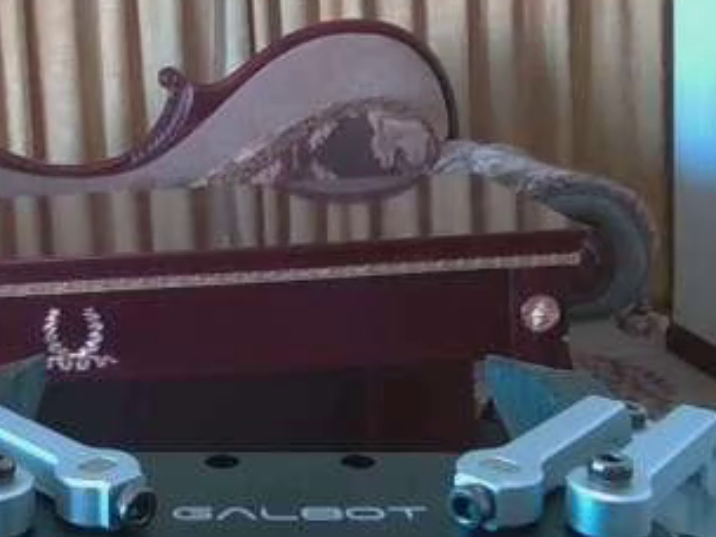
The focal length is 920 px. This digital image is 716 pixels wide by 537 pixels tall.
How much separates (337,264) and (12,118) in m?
2.304

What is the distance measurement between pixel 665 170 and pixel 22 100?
2.274m

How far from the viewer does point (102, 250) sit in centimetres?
105.3

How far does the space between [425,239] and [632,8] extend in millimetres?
2548

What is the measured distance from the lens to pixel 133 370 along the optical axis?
3.506 ft

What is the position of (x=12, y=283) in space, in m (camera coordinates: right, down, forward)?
(-0.393, 0.019, 1.018)

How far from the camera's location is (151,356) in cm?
106.9

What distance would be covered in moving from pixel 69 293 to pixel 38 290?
0.115ft

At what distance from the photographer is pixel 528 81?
3312 mm

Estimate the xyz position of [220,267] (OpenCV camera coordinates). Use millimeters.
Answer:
(-159, -2, 1055)

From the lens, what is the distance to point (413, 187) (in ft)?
4.523

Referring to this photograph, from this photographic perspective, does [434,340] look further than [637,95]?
No

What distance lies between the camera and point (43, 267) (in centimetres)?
102.0

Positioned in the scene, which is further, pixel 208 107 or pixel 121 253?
pixel 208 107

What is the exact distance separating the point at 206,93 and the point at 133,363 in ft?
5.493

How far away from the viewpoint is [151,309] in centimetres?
105.1

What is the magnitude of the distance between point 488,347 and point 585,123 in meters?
2.427

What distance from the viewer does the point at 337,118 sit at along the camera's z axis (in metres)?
2.389

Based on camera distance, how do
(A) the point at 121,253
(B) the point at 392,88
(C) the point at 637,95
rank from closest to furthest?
(A) the point at 121,253 → (B) the point at 392,88 → (C) the point at 637,95

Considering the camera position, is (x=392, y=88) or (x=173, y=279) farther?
(x=392, y=88)

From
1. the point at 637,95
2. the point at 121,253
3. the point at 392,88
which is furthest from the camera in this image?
the point at 637,95

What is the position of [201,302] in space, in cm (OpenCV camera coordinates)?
(-18.1, 3.9, 105.9)

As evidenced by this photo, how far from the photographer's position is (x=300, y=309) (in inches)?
42.48
